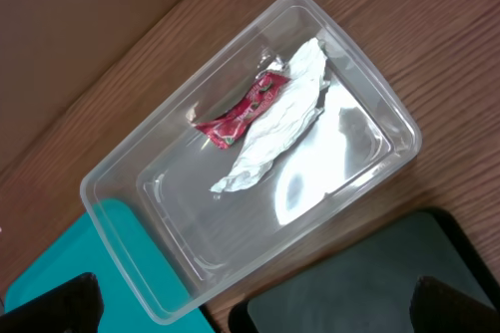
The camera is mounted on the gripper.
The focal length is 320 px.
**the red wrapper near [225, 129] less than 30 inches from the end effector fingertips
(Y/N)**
Y

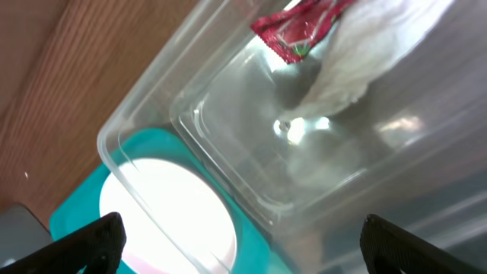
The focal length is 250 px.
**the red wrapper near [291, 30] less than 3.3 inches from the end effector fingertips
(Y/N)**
N

